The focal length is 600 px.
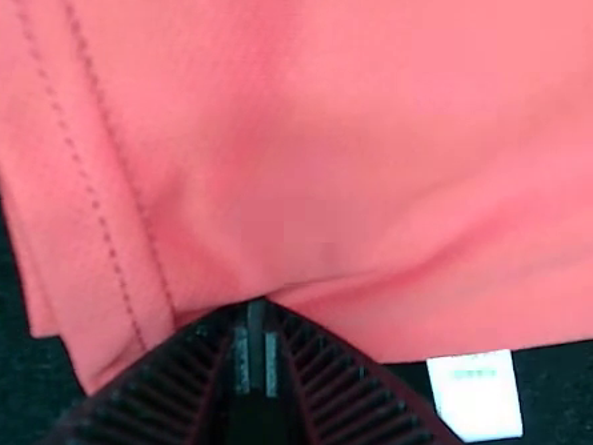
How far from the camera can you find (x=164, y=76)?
0.341ft

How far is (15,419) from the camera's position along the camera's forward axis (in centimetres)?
13.1

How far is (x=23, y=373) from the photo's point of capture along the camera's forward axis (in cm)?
12.6

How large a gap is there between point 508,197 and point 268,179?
0.047 m

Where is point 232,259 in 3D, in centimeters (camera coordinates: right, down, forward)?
(-1.2, 0.7, 11.7)

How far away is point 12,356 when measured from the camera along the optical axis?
125mm

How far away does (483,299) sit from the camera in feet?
0.405

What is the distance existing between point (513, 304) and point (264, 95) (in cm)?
6.6

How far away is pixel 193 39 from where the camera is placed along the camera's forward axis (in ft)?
0.334

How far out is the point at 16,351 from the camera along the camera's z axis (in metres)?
0.124

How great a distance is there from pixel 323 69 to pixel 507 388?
3.07 inches

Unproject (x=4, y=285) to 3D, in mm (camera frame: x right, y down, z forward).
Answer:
(-56, 12, 119)

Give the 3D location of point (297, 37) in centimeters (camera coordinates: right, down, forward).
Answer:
(0.0, -3.1, 10.3)

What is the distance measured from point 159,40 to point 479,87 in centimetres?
5.7

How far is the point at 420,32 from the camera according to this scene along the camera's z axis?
0.347 feet

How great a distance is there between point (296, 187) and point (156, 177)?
0.083ft

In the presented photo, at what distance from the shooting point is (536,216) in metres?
0.119
